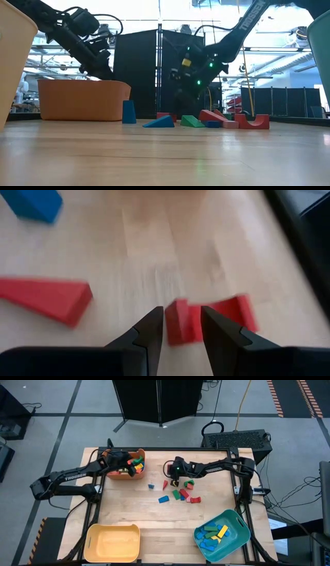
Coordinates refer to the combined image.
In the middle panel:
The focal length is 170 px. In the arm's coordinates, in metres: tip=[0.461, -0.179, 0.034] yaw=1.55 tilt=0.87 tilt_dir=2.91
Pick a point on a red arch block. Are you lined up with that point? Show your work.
Red arch block: at (195, 323)
Spot straight below the gripper: (180, 313)
Gap right in the image ≈ 0.012 m
Gap up in the image ≈ -0.005 m
Image right, in the arm's axes = (cos(yaw), sin(yaw)) = (cos(1.55), sin(1.55)) = (0.021, 1.000)
Image up, in the arm's axes = (-sin(yaw), cos(yaw)) = (-1.000, 0.021)
Move = gap right · image right + gap up · image up = 0.012 · (0.021, 1.000) + (-0.005) · (-1.000, 0.021) = (0.005, 0.012) m
Target = tip + move = (0.461, -0.179) + (0.005, 0.012) = (0.466, -0.167) m
Distance to move = √(0.005² + 0.012²) = 0.013 m
Lined up (within 0.02 m)? 0.013 < 0.02, so yes
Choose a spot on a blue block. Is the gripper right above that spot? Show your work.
Blue block: at (33, 202)
Spot straight below the gripper: (180, 313)
Gap right in the image ≈ -0.112 m
Gap up in the image ≈ 0.075 m
Image right, in the arm's axes = (cos(yaw), sin(yaw)) = (cos(1.55), sin(1.55)) = (0.021, 1.000)
Image up, in the arm's axes = (-sin(yaw), cos(yaw)) = (-1.000, 0.021)
Move = gap right · image right + gap up · image up = -0.112 · (0.021, 1.000) + 0.075 · (-1.000, 0.021) = (-0.077, -0.110) m
Target = tip + move = (0.461, -0.179) + (-0.077, -0.110) = (0.384, -0.289) m
Distance to move = √((-0.077)² + (-0.110)²) = 0.134 m
Lined up (within 0.02 m)? 0.134 ≥ 0.02, so no
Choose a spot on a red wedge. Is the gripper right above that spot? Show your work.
Red wedge: at (46, 298)
Spot straight below the gripper: (180, 313)
Gap right in the image ≈ -0.079 m
Gap up in the image ≈ 0.001 m
Image right, in the arm's axes = (cos(yaw), sin(yaw)) = (cos(1.55), sin(1.55)) = (0.021, 1.000)
Image up, in the arm's axes = (-sin(yaw), cos(yaw)) = (-1.000, 0.021)
Move = gap right · image right + gap up · image up = -0.079 · (0.021, 1.000) + 0.001 · (-1.000, 0.021) = (-0.003, -0.079) m
Target = tip + move = (0.461, -0.179) + (-0.003, -0.079) = (0.458, -0.258) m
Distance to move = √((-0.003)² + (-0.079)²) = 0.079 m
Lined up (within 0.02 m)? 0.079 ≥ 0.02, so no
